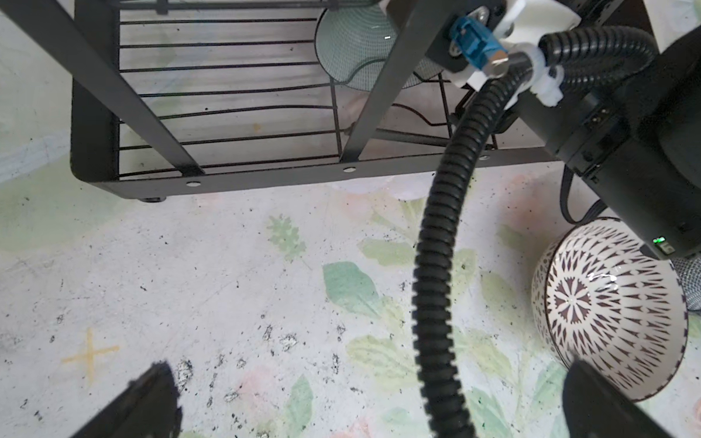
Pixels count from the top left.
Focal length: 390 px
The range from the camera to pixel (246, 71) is 0.306 m.
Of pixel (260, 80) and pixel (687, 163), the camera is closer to pixel (687, 163).
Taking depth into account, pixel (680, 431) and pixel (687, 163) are 0.306 m apart.
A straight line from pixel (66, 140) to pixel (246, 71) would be 0.133 m long.
